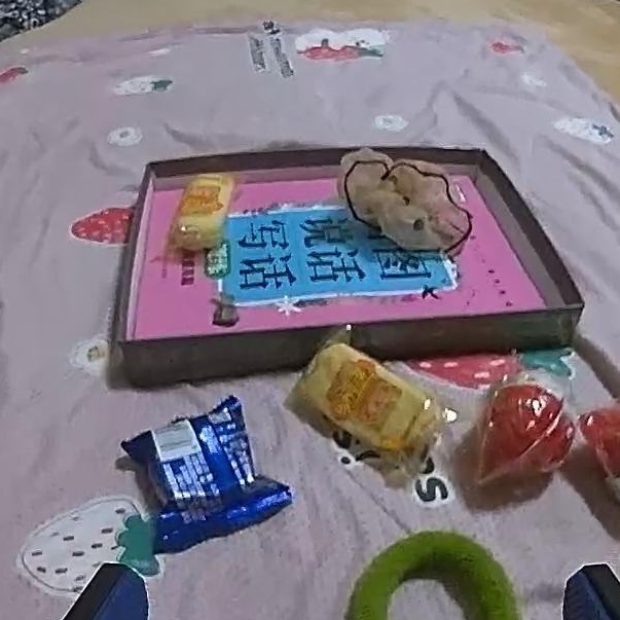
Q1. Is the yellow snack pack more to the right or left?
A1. Left

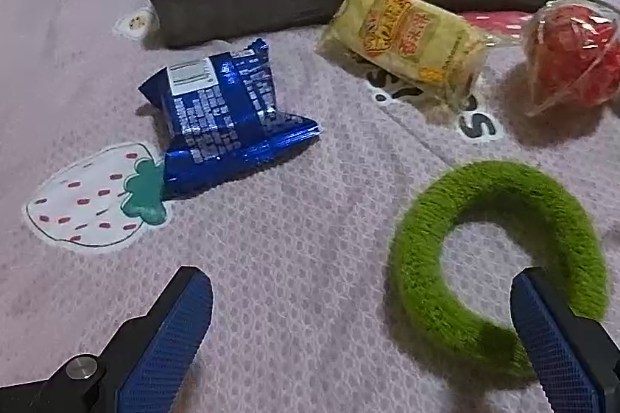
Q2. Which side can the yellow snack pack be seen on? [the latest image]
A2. Right

